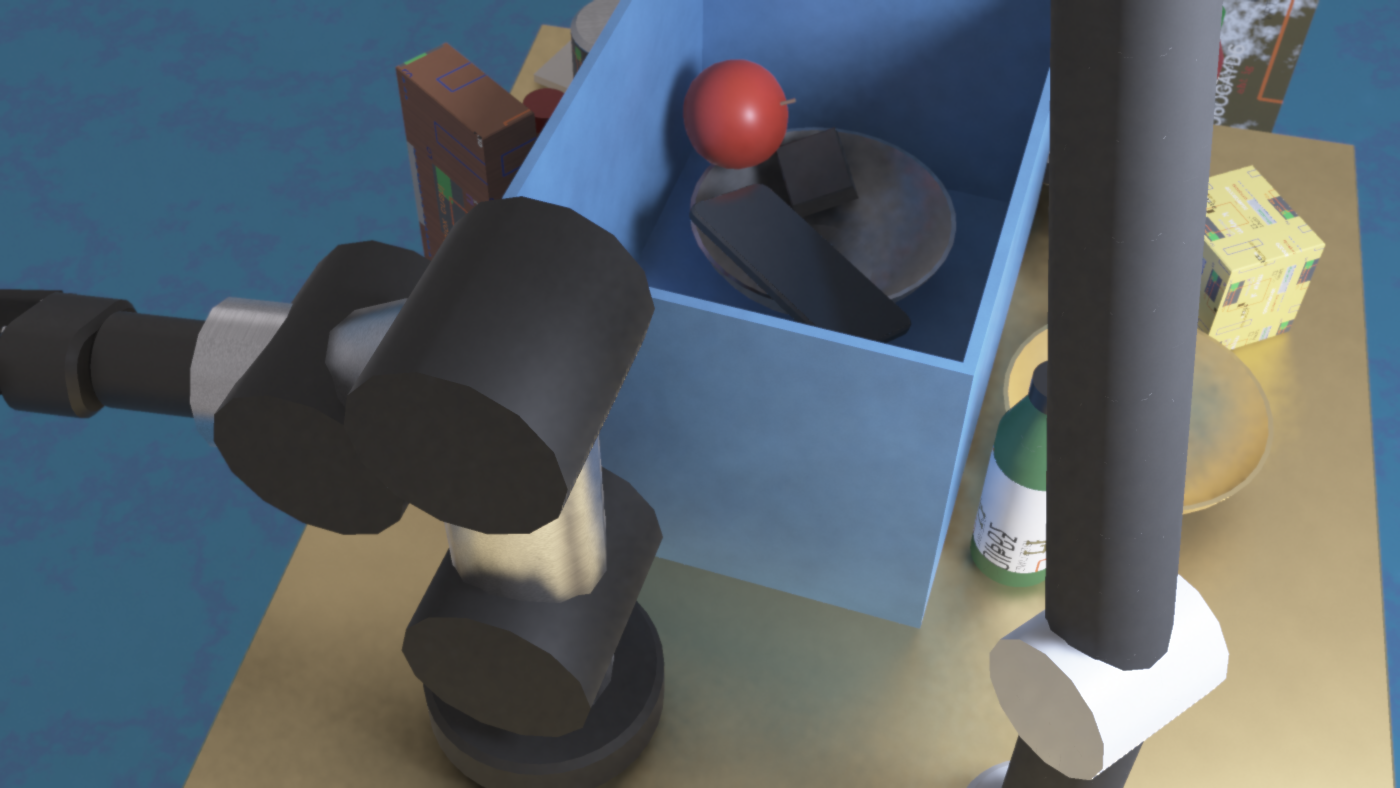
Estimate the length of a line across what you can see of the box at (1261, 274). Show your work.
True span: about 10.3 cm
Endpoints: (1256, 340), (1268, 184)
Span in the image = sqrt((1268 - 1256)^2 + (340 - 184)^2) = 156 px
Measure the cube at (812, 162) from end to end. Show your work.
True span: about 5.1 cm
Endpoints: (804, 137), (827, 208)
Span in the image = sqrt((827 - 804)^2 + (208 - 137)^2) = 75 px
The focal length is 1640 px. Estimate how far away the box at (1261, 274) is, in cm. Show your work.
Distance = focal length * true span / span in the image = 1640 * 10.3 / 156 = 108.3 cm
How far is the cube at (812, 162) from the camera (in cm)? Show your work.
Distance = focal length * true span / span in the image = 1640 * 5.1 / 75 = 111.5 cm
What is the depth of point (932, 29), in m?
1.097
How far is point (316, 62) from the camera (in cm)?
261.9
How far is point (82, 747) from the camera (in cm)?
181.6
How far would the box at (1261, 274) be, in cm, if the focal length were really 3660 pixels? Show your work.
Distance = focal length * true span / span in the image = 3660 * 10.3 / 156 = 241.7 cm
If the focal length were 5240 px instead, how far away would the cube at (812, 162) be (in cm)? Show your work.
Distance = focal length * true span / span in the image = 5240 * 5.1 / 75 = 356.3 cm
